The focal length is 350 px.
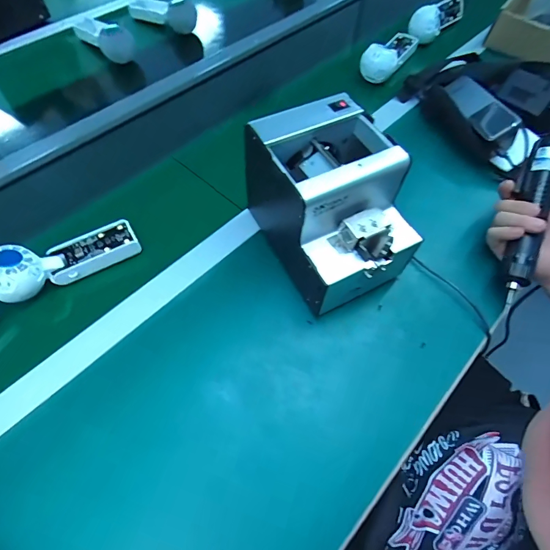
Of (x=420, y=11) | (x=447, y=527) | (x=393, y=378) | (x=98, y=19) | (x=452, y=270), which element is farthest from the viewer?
(x=98, y=19)

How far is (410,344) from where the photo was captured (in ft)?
1.34

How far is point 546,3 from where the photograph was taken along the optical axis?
70.2 centimetres

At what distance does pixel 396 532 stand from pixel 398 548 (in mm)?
20

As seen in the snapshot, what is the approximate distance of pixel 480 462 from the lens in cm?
36.0

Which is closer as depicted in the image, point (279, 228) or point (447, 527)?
point (447, 527)

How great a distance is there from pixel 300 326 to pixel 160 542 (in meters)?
0.25

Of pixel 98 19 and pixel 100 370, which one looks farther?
pixel 98 19

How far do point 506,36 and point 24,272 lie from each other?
93.5 centimetres

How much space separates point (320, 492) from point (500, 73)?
0.70 metres

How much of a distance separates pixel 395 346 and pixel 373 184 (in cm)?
18.6

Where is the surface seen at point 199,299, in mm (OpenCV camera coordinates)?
(-91, 29, 425)

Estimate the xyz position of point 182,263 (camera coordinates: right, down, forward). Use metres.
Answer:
(-0.119, -0.015, 0.457)

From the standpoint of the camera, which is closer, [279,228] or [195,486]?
[195,486]

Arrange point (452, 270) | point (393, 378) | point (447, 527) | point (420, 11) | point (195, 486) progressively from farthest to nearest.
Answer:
1. point (420, 11)
2. point (452, 270)
3. point (393, 378)
4. point (195, 486)
5. point (447, 527)

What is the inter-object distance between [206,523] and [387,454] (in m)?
0.20

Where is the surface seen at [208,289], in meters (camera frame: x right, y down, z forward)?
(-0.081, 0.018, 0.432)

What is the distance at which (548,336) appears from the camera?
0.77 m

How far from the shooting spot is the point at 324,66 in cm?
70.5

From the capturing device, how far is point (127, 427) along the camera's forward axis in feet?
1.24

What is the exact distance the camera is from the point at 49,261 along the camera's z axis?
436 mm

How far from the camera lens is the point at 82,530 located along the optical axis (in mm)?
323

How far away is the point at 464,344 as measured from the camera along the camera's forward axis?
0.41 m
